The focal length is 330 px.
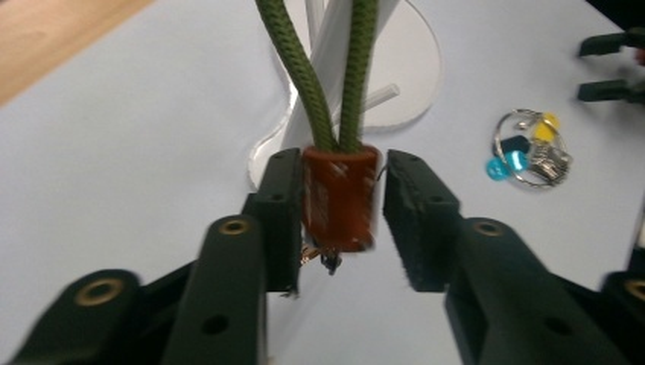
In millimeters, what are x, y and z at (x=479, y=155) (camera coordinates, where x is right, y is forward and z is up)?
(154, 322, 26)

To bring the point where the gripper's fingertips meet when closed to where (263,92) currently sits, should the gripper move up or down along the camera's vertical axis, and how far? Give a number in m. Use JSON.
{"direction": "up", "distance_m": 0.073}

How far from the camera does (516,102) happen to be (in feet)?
1.164

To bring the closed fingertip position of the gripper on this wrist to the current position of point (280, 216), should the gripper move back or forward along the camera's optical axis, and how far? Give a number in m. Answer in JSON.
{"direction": "back", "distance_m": 0.031}

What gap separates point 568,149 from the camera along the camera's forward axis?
356 millimetres

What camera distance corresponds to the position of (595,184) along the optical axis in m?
0.353

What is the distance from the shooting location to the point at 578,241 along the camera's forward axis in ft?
1.070

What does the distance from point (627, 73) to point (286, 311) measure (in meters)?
0.511

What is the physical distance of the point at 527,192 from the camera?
325 millimetres

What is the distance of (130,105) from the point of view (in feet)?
0.821

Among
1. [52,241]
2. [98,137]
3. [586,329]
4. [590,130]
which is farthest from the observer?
[590,130]

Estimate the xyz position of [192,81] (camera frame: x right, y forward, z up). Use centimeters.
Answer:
(-10.6, 26.8, 8.3)

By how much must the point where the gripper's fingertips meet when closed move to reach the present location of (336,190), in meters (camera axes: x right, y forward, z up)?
(-0.001, -0.013, -0.007)

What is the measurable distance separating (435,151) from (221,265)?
282 mm

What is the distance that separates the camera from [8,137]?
0.734 ft

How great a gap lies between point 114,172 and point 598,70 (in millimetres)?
539

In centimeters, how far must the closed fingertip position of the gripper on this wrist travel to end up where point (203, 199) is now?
16.7

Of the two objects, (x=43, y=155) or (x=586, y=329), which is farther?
(x=43, y=155)

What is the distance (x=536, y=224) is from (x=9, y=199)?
425 millimetres

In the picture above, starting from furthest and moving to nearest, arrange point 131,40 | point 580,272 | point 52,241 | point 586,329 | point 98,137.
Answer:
point 580,272 → point 131,40 → point 98,137 → point 52,241 → point 586,329

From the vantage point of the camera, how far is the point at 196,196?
245 millimetres

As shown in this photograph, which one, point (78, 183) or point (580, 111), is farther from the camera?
point (580, 111)

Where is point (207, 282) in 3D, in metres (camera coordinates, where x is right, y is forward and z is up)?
(-0.020, 0.058, -0.017)

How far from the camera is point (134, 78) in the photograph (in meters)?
0.257

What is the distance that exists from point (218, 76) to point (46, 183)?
14.4 cm

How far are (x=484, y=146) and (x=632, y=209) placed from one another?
19.1 cm

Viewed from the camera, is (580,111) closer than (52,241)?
No
